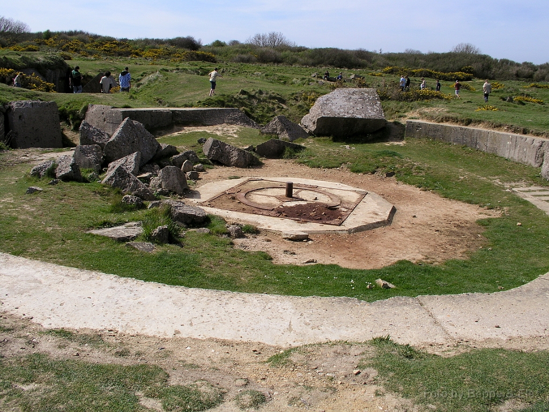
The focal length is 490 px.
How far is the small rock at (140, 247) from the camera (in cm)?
659.8
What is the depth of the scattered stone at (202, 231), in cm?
783.2
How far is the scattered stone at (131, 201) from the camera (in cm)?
842.2
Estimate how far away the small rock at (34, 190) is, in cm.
836.7
